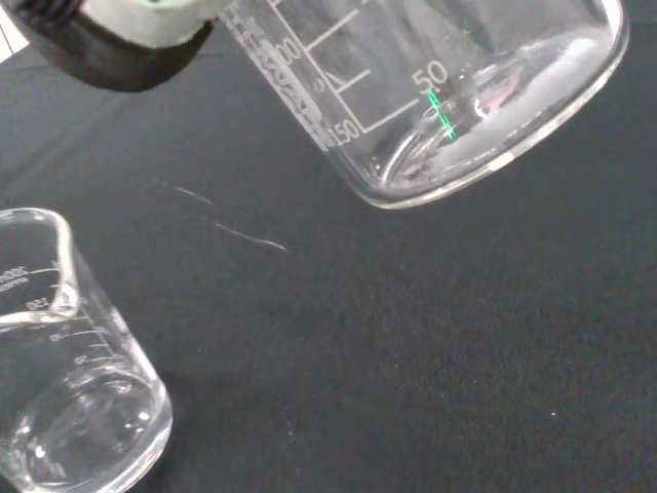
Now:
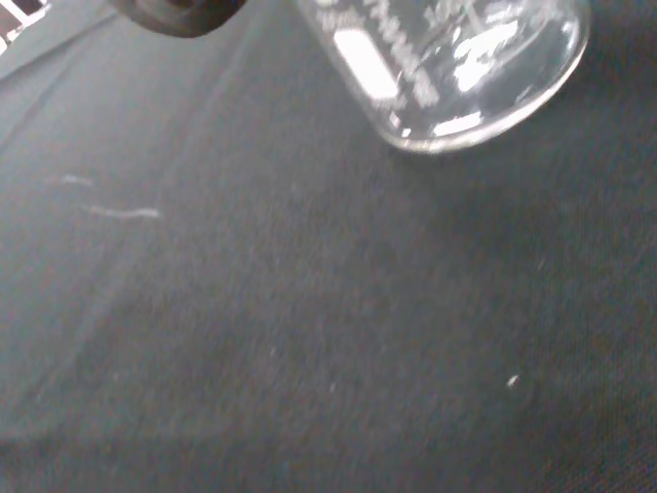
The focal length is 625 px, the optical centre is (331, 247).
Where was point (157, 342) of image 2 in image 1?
[301, 338]
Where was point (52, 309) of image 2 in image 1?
[194, 291]
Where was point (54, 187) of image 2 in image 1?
[169, 192]
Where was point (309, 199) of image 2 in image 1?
[416, 277]
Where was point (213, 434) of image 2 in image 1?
[357, 404]
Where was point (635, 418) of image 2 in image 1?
[615, 444]
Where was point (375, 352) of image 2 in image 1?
[470, 382]
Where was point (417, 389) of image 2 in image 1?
[497, 408]
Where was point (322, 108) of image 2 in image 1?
[422, 216]
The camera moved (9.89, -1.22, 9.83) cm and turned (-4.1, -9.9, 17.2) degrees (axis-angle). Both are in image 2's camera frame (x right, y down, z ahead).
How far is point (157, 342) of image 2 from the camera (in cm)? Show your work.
Match in image 1: (301, 338)
Lens distortion: small
Corrected for the turn = (301, 338) rotated by (4.1, 9.9, -17.2) degrees = (429, 283)
Parallax in x = 429 - 157 = 272 px
Pixels from centre = 429 - 331 = 98 px
Depth = (focal length · move right - pixels from centre · move ahead) / parallax = (625 · 9.89 - 98 · 9.83) / 272 = (6181.25 - 963.34) / 272 = 5217.91 / 272 = 19.2 cm
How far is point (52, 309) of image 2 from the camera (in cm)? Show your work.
Match in image 1: (194, 291)
Lens distortion: small
Corrected for the turn = (194, 291) rotated by (4.1, 9.9, -17.2) degrees = (315, 268)
Parallax in x = 315 - 52 = 263 px
Pixels from centre = 315 - 331 = -16 px
Depth = (focal length · move right - pixels from centre · move ahead) / parallax = (625 · 9.89 - (-16) · 9.83) / 263 = (6181.25 - (-157.28)) / 263 = 6338.53 / 263 = 24.1 cm
